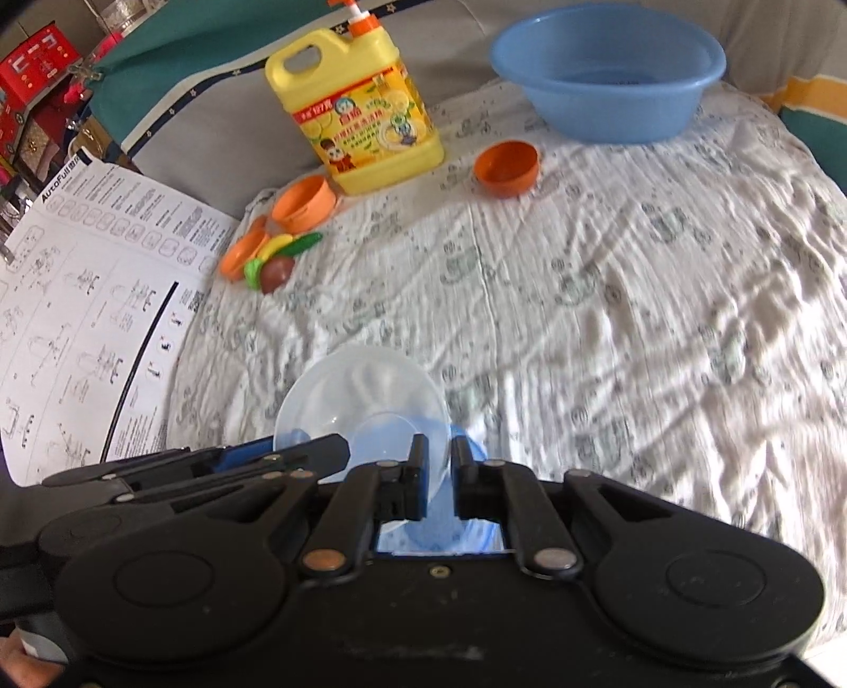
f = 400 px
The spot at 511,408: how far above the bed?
~0.0 cm
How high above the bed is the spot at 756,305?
~0.0 cm
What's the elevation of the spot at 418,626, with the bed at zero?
~19.4 cm
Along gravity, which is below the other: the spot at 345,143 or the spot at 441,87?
the spot at 441,87
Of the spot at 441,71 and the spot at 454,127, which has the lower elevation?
the spot at 454,127
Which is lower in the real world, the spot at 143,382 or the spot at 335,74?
the spot at 143,382
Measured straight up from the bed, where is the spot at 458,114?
~2.1 cm
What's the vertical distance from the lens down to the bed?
~24.5 cm
